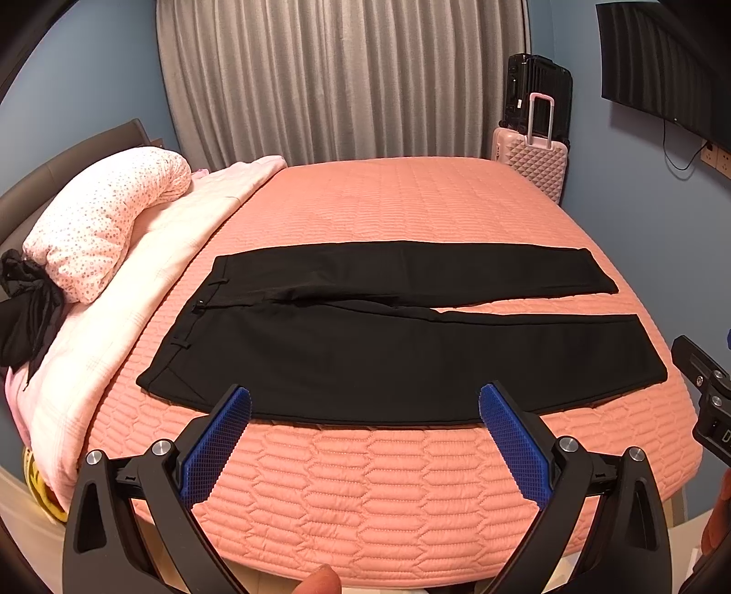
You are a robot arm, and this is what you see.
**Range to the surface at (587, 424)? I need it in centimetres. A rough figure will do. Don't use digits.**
Twenty-nine centimetres

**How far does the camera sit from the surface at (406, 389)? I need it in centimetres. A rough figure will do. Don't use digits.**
Thirty-six centimetres

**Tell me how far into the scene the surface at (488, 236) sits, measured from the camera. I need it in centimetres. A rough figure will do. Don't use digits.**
Sixty-four centimetres

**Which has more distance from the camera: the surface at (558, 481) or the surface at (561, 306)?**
The surface at (561, 306)

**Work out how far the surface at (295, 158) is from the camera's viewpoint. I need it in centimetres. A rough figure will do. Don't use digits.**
One hundred seventy centimetres

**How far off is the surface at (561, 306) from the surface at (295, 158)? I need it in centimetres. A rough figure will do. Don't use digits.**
One hundred eighty-four centimetres

